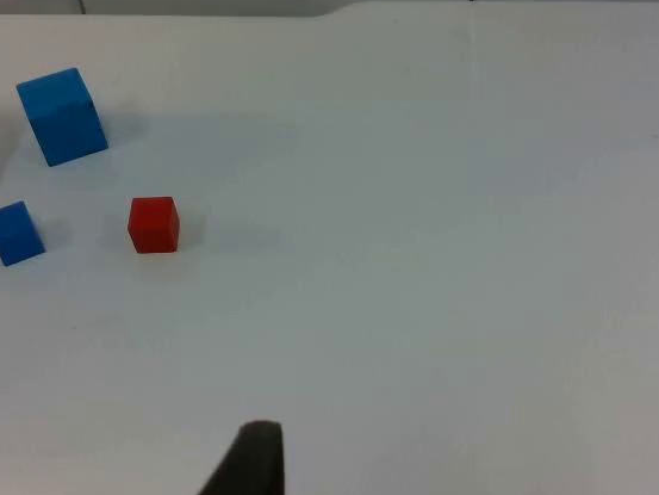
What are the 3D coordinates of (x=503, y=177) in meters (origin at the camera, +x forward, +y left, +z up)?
(0.566, -0.134, 0.054)

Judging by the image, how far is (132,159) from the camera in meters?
0.592

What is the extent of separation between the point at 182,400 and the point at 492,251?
0.236 m

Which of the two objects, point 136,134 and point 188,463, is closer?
point 188,463

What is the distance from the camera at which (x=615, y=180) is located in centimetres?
56.0

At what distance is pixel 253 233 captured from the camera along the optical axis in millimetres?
533

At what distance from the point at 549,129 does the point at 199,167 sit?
28.6cm

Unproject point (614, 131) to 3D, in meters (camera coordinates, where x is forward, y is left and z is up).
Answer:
(0.599, -0.229, 0.093)

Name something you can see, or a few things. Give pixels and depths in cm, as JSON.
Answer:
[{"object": "large blue block", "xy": [62, 115], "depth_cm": 56.1}, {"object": "small blue block", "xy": [16, 233], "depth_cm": 50.3}, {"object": "red block", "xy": [154, 224], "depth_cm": 50.6}]

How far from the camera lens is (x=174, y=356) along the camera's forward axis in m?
0.461

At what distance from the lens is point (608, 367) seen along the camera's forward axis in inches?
17.61

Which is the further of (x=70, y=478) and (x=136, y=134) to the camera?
(x=136, y=134)

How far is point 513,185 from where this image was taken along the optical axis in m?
0.560

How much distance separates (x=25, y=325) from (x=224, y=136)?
0.224m

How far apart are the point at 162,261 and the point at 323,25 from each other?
0.324 metres

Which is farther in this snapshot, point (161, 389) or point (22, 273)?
point (22, 273)

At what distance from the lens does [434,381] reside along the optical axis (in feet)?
1.455

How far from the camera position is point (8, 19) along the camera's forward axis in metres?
0.741
